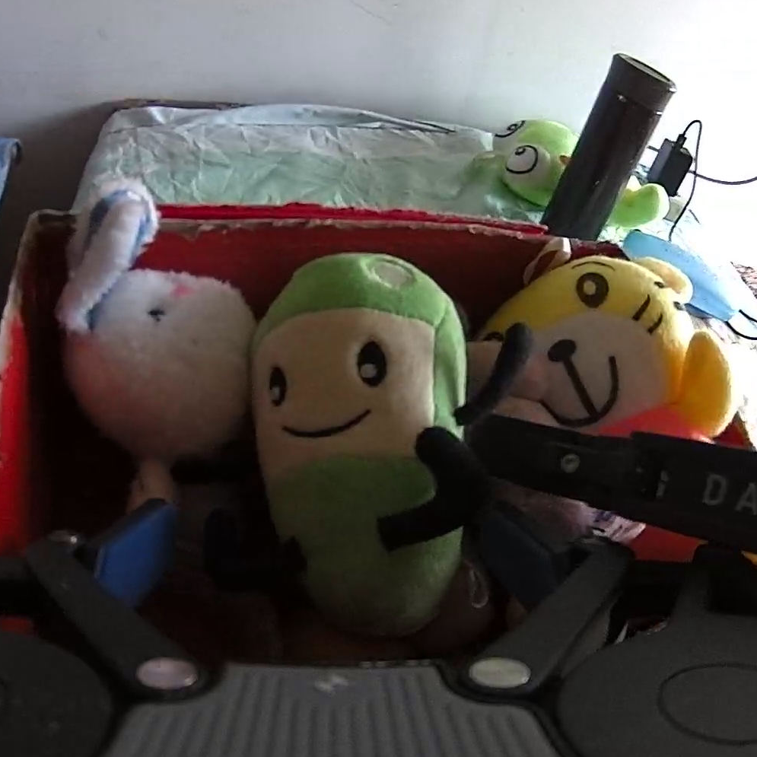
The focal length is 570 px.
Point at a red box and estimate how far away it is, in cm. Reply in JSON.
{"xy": [14, 337], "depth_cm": 16.2}
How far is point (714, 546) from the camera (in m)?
0.091
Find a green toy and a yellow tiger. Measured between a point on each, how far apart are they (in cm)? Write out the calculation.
Green toy: pixel (357, 428), depth ~ 17.3 cm
Yellow tiger: pixel (601, 352), depth ~ 22.4 cm
Difference across the image ~ 10.9 cm
Depth difference = 22.4 - 17.3 = 5.1 cm
Total distance = sqrt(difference across the image**2 + depth difference**2) = sqrt(10.9**2 + 5.1**2) = 12.0 cm
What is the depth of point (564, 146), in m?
0.527
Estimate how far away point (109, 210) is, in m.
0.168
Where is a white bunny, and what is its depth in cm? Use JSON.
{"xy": [160, 367], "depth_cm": 18.7}
